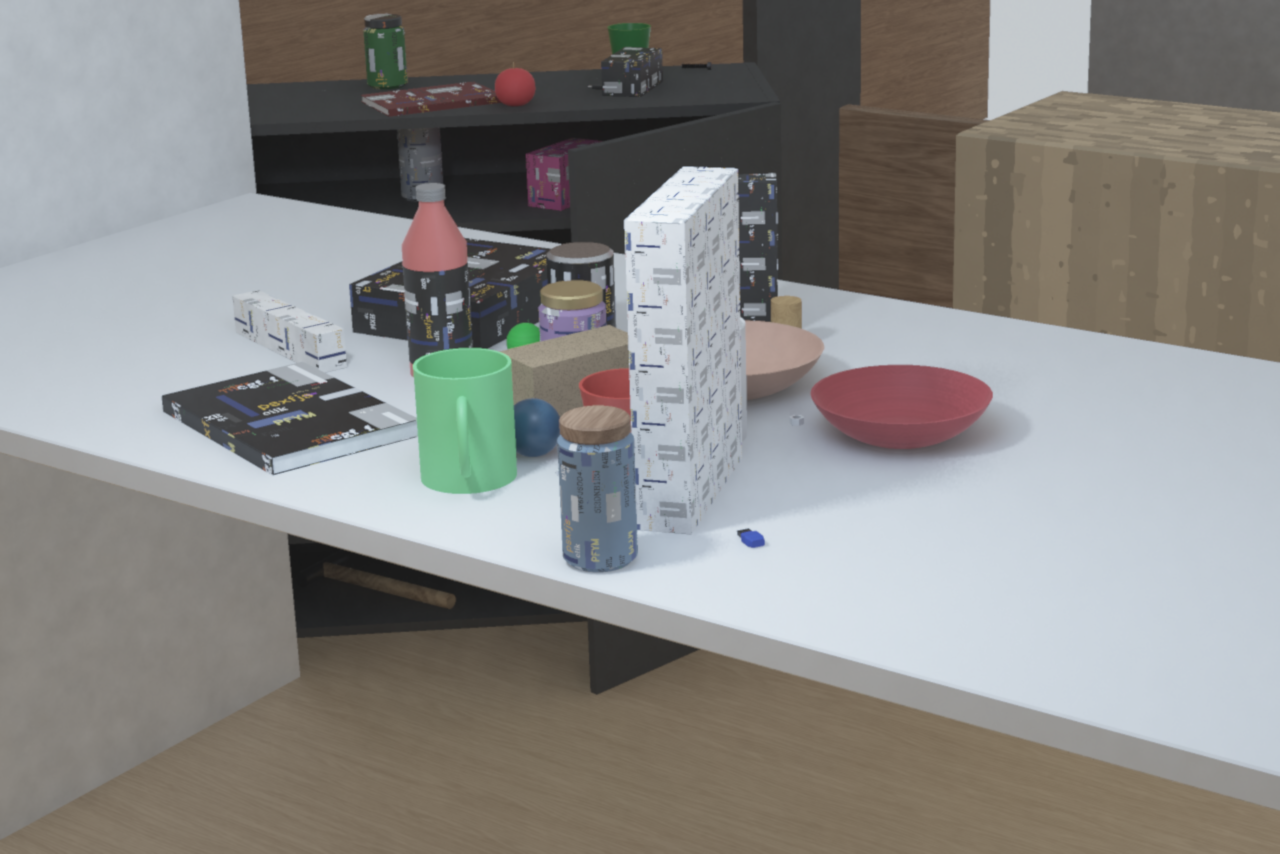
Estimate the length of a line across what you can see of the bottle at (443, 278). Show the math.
Actual size: about 6.7 cm
Opposite edges: (404, 281), (468, 277)
Apparent size = sqrt((468 - 404)^2 + (281 - 277)^2) = 64 px
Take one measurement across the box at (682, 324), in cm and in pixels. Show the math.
Actual size: about 33.0 cm
Opposite edges: (680, 169), (686, 533)
Apparent size = sqrt((686 - 680)^2 + (533 - 169)^2) = 364 px
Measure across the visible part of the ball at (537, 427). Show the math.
Actual size: about 5.4 cm
Opposite edges: (537, 399), (537, 456)
Apparent size = 456 - 399 = 57 px
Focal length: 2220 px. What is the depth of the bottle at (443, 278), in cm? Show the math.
Depth = focal length * actual size / apparent size = 2220 * 6.7 / 64 = 232.4 cm
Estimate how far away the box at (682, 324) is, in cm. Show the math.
Depth = focal length * actual size / apparent size = 2220 * 33.0 / 364 = 201.3 cm
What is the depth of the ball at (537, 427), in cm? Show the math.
Depth = focal length * actual size / apparent size = 2220 * 5.4 / 57 = 210.3 cm
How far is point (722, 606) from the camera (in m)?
1.811
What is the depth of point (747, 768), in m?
3.145
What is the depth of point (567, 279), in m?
2.409
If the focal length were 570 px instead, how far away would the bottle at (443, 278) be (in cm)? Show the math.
Depth = focal length * actual size / apparent size = 570 * 6.7 / 64 = 59.7 cm
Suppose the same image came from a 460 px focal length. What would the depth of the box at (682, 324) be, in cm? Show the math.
Depth = focal length * actual size / apparent size = 460 * 33.0 / 364 = 41.7 cm
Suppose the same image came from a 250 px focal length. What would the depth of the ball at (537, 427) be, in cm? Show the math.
Depth = focal length * actual size / apparent size = 250 * 5.4 / 57 = 23.7 cm
